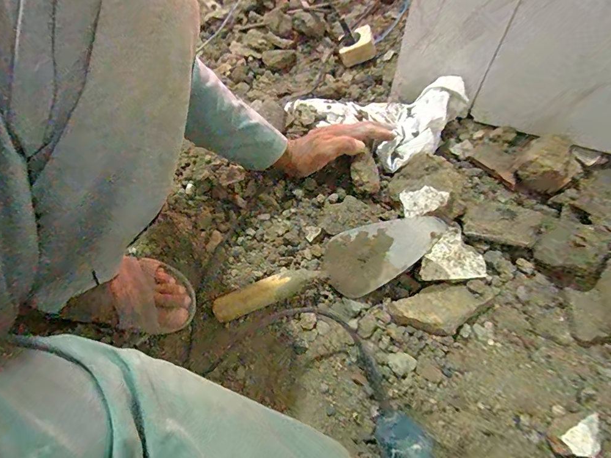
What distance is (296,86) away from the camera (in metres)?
0.748

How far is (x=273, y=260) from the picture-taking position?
528 mm

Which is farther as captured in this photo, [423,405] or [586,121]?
[586,121]

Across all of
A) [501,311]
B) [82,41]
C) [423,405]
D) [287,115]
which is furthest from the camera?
[287,115]

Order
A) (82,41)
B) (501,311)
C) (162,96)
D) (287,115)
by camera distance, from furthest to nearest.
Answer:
(287,115) > (501,311) > (162,96) > (82,41)

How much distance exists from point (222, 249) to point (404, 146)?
0.328m

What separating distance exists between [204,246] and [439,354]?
0.348 meters

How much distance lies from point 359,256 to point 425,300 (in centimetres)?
10.1

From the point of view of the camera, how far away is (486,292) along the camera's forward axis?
50.6 centimetres

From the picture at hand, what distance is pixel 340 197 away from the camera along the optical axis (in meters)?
0.537

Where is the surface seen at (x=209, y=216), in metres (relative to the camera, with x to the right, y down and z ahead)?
(-0.152, -0.020, 0.545)

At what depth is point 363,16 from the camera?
816 millimetres

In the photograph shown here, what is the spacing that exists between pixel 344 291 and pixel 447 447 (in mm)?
211

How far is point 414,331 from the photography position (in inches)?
18.67

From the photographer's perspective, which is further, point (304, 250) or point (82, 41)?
point (304, 250)

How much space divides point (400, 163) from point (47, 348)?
1.680ft

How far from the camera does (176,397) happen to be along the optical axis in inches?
10.02

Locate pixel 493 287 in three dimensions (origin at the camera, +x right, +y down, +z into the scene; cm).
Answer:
(25.2, 8.0, 51.2)

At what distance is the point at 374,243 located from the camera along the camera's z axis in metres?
0.483

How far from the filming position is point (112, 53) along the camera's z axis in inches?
8.46

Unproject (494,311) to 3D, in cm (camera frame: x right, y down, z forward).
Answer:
(24.9, 11.0, 50.4)

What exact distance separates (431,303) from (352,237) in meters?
0.131

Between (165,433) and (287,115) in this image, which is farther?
(287,115)
